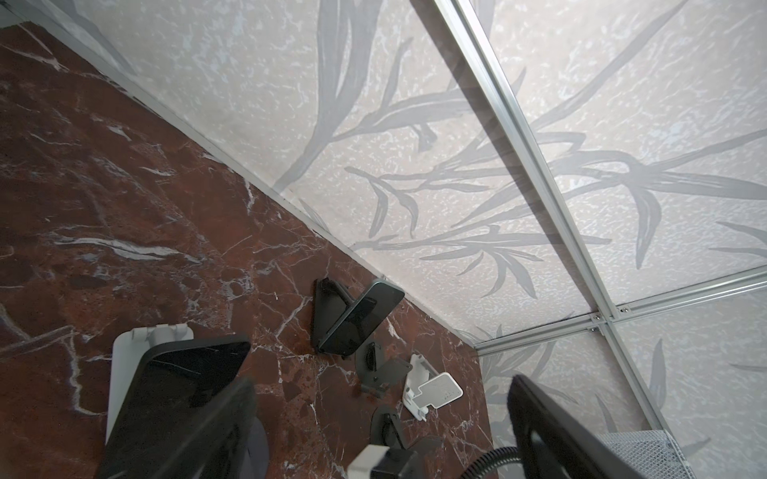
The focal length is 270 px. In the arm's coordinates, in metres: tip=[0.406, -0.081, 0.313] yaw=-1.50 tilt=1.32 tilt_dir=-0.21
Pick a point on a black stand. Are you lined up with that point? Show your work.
Black stand: at (379, 375)
Spot straight below the gripper: (130, 460)
Error right in the image ≈ 0.286 m
Error up in the image ≈ 0.122 m
Image right, in the arm's axes = (cos(yaw), sin(yaw)) = (cos(-1.50), sin(-1.50)) = (0.071, -0.997)
Image up, in the arm's axes = (-sin(yaw), cos(yaw)) = (0.997, 0.071)
Move = error right · image right + error up · image up = 0.286 · (0.071, -0.997) + 0.122 · (0.997, 0.071) = (0.142, -0.276) m
Target = tip + move = (0.406, -0.081) + (0.142, -0.276) = (0.548, -0.357) m
Length of the move = √(0.142² + (-0.276)²) = 0.310 m
Lined up (within 0.02 m)? 0.310 ≥ 0.02, so no
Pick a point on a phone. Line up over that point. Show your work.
Phone: at (379, 300)
Spot straight below the gripper: (130, 460)
Error right in the image ≈ 0.188 m
Error up in the image ≈ 0.180 m
Image right, in the arm's axes = (cos(yaw), sin(yaw)) = (cos(-1.50), sin(-1.50)) = (0.071, -0.997)
Image up, in the arm's axes = (-sin(yaw), cos(yaw)) = (0.997, 0.071)
Move = error right · image right + error up · image up = 0.188 · (0.071, -0.997) + 0.180 · (0.997, 0.071) = (0.193, -0.175) m
Target = tip + move = (0.406, -0.081) + (0.193, -0.175) = (0.599, -0.256) m
Length of the move = √(0.193² + (-0.175)²) = 0.261 m
Lined up already (within 0.02 m)? 0.261 ≥ 0.02, so no
